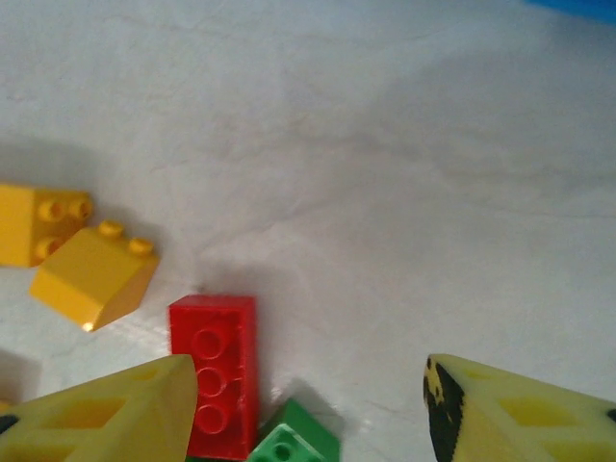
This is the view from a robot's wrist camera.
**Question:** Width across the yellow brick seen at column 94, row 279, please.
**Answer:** roughly 3.9 centimeters

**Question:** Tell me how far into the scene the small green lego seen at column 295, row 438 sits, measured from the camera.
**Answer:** roughly 15.4 centimeters

